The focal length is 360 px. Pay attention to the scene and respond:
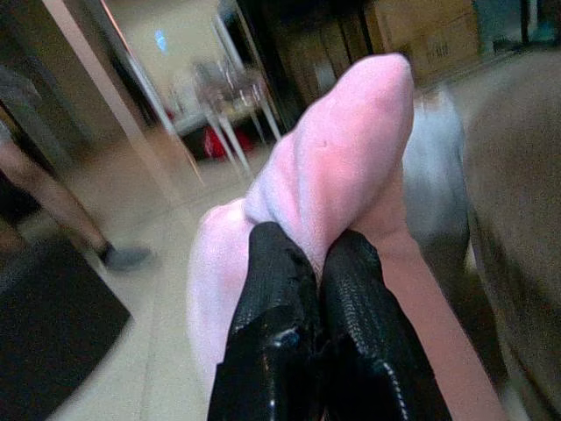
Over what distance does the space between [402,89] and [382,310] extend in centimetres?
6.2

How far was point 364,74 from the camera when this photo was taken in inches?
3.82

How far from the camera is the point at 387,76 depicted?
94mm

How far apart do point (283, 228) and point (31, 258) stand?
93.5 cm

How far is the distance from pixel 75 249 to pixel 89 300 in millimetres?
134

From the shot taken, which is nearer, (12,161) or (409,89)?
(409,89)

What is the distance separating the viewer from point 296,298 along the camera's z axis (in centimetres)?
6.3

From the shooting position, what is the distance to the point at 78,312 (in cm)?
86.8

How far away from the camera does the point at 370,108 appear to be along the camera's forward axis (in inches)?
3.62

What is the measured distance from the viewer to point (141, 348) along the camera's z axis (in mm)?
894

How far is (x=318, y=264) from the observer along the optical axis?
3.01 inches

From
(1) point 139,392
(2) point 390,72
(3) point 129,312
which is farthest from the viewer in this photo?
(3) point 129,312

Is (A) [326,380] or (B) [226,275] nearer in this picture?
(A) [326,380]

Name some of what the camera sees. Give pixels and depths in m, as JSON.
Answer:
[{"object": "pink fabric", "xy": [342, 167], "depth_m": 0.086}]

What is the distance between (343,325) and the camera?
0.06 metres

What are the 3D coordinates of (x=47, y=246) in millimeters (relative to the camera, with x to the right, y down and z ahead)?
(-557, 88, 840)

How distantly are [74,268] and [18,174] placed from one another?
0.50 metres

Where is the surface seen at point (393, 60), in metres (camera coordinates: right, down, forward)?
(0.032, -0.042, 0.100)
